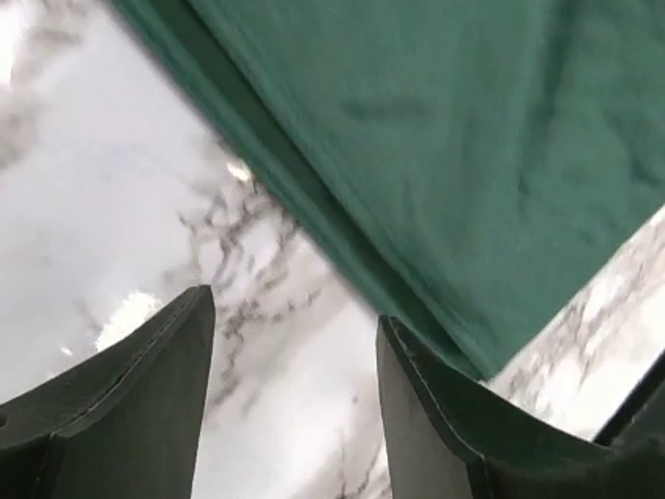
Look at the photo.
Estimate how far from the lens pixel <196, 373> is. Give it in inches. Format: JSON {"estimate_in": 5.2}
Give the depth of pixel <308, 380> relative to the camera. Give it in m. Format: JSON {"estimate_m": 0.216}
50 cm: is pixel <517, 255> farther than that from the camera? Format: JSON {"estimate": false}
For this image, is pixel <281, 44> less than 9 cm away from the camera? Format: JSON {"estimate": false}
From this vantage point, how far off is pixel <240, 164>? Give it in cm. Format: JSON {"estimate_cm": 18.3}
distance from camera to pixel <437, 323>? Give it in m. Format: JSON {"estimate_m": 0.225}
